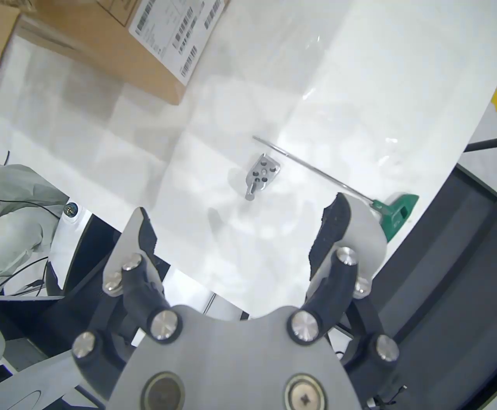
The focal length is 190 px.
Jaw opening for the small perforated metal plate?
Approx. 1.0 inches.
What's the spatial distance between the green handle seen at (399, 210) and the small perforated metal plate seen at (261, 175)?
Approx. 5.9 inches.
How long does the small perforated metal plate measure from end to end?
Approx. 2.0 inches.
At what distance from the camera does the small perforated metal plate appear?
Approx. 8.2 inches.
